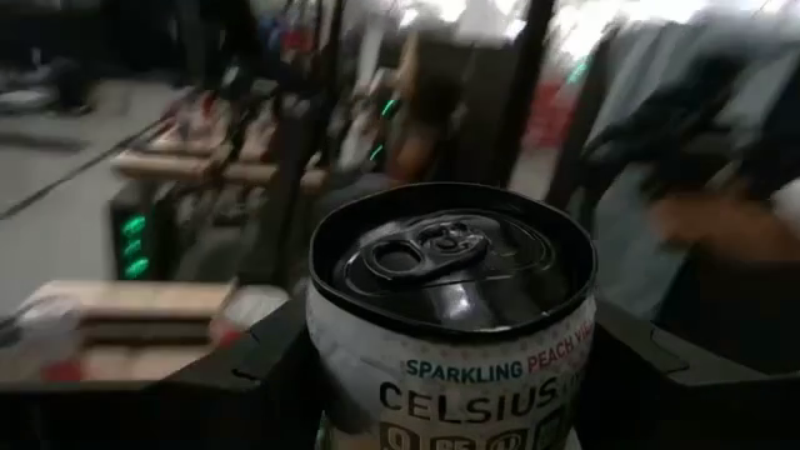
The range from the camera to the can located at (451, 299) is 7.5 centimeters.
